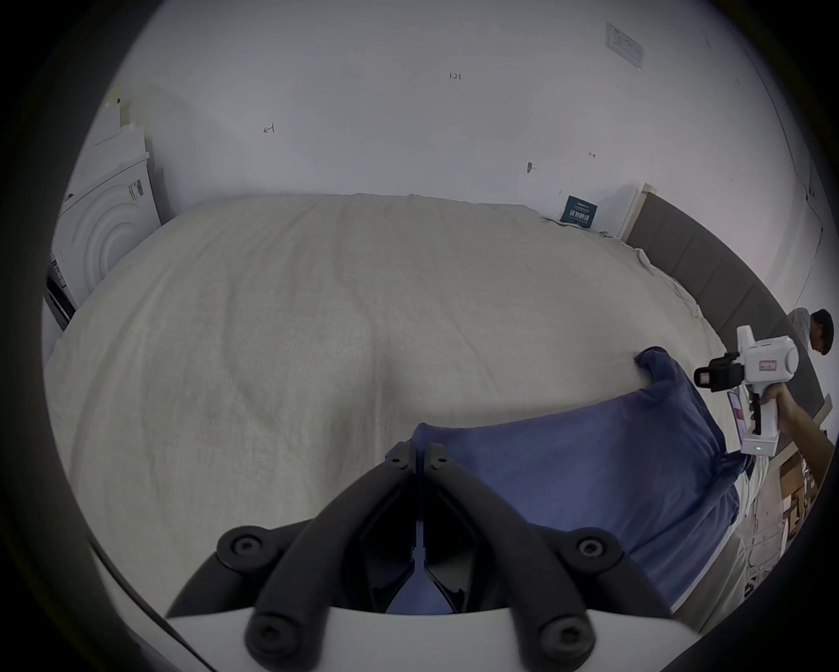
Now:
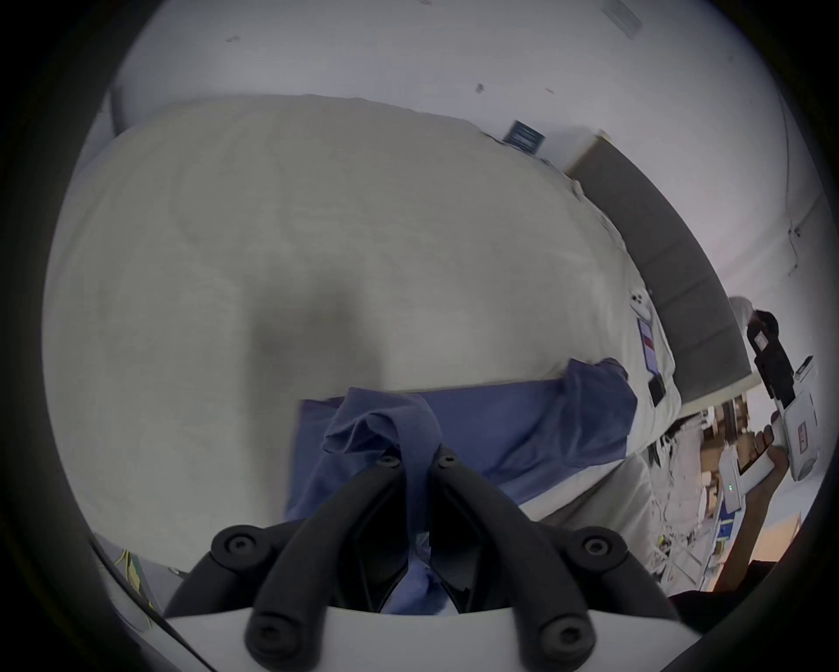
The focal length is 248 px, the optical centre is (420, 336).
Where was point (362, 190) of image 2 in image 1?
[459, 338]
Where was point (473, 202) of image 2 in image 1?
[574, 325]
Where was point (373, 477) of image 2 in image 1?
on the gripper
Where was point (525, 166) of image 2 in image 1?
[594, 248]
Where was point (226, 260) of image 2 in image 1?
[302, 463]
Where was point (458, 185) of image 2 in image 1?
[553, 303]
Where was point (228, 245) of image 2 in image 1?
[300, 438]
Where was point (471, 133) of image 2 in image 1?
[533, 222]
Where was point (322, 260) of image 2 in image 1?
hidden
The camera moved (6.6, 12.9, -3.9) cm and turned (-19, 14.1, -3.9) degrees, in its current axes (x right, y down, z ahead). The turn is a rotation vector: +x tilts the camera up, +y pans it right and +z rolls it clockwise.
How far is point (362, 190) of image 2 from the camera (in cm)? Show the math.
In image 1: (459, 338)
Lens distortion: too large to triangulate
Depth by eye ≈ 33.3 cm
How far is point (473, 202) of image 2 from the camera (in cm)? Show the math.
In image 1: (574, 325)
Lens distortion: too large to triangulate
Depth by eye ≈ 43.0 cm
